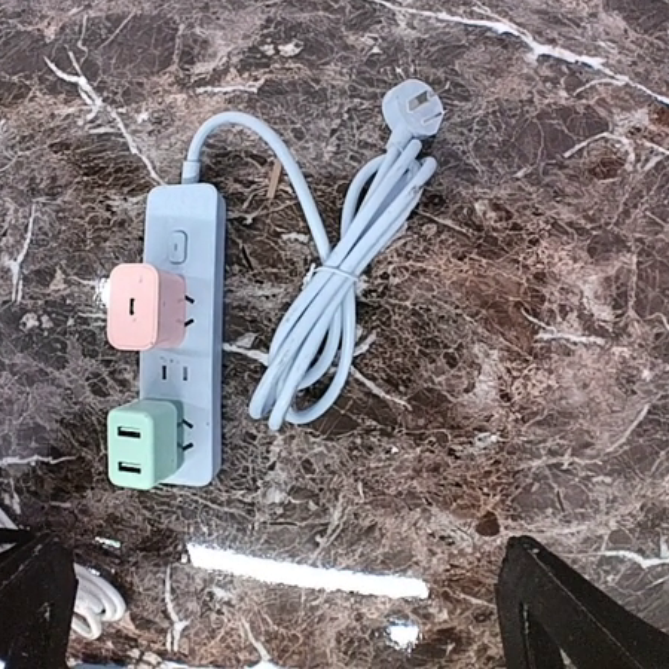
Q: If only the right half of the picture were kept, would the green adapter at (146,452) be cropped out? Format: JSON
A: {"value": "yes"}
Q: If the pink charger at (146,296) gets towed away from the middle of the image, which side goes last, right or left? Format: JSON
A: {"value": "right"}
